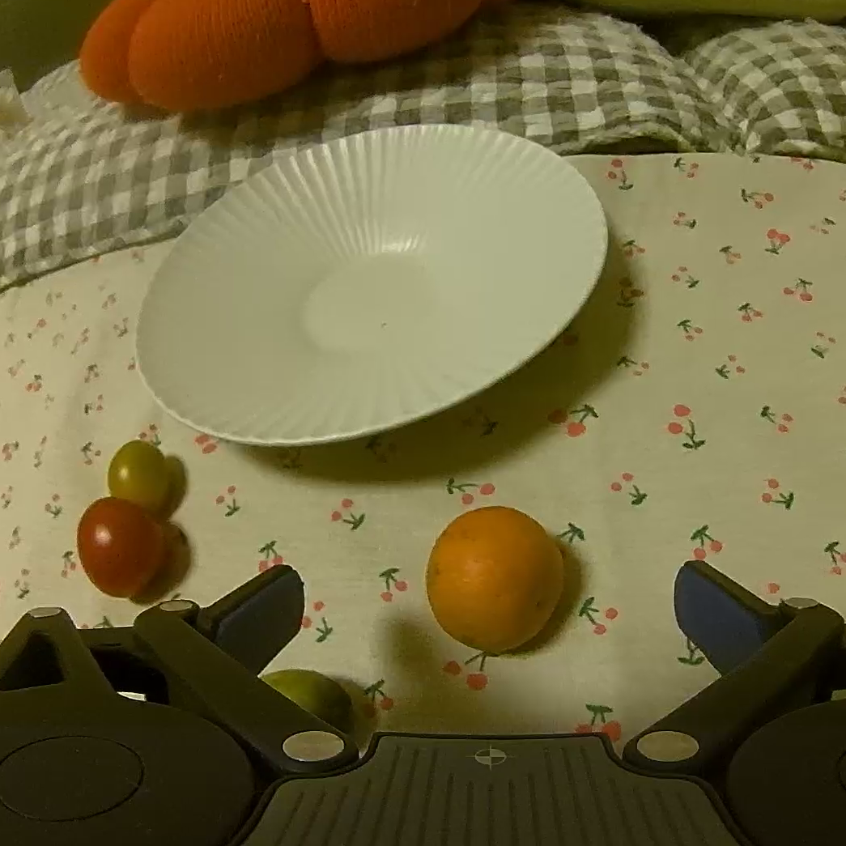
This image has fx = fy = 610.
Ignore everything else; how wide is the small orange @ x=493, y=579 (mm)?
Answer: 39 millimeters
Give me the range from the camera to the plate. Give it in mm.
Answer: 286 millimeters
Depth reading at the red tomato @ x=120, y=538 (mm)?
Answer: 189 millimeters
Tell me how far it is between the red tomato @ x=120, y=538 and the small orange @ x=493, y=579. Give it in mm.
Answer: 139 millimeters
